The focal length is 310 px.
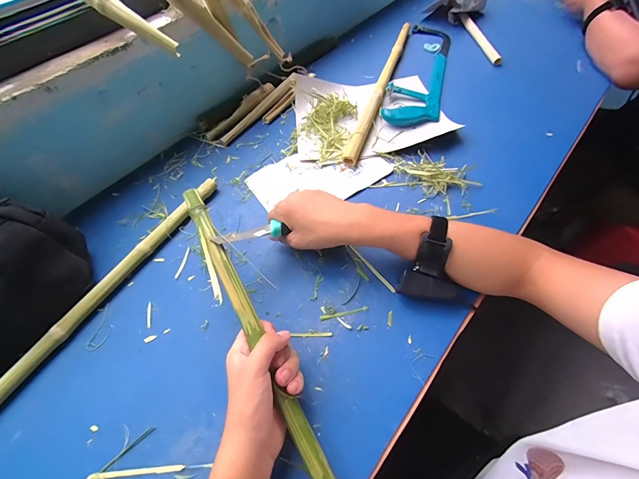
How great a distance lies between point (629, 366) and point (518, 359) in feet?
1.11

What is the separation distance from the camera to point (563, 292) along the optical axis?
1.127ft

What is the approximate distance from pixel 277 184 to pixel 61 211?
35.2 cm

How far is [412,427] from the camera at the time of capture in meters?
0.65

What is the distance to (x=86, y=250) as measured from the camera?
46.3 cm

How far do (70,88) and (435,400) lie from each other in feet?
2.77

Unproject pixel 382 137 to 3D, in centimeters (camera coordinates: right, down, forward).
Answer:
(12.0, -19.6, 60.1)

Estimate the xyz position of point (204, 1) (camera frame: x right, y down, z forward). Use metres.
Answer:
(-0.194, -0.401, 0.530)

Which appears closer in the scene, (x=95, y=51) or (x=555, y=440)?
(x=555, y=440)

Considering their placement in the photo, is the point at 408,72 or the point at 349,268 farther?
the point at 408,72

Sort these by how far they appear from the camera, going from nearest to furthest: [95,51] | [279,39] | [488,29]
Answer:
[95,51] < [279,39] < [488,29]

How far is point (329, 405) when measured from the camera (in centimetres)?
35.9

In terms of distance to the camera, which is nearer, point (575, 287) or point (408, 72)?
point (575, 287)

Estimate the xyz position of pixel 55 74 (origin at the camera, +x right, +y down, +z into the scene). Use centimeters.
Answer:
(-36.6, -22.9, 43.8)

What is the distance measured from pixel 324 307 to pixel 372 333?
0.07 m

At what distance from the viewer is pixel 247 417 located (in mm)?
287

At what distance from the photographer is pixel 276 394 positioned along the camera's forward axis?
1.060 ft

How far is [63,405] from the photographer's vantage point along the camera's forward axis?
14.56 inches

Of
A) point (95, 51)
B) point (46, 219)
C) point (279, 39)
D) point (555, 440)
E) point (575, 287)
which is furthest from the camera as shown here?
point (279, 39)

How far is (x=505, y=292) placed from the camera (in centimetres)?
39.7

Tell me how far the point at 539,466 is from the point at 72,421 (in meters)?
0.51

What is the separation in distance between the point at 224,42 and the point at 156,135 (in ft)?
0.69

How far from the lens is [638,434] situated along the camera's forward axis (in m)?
0.22
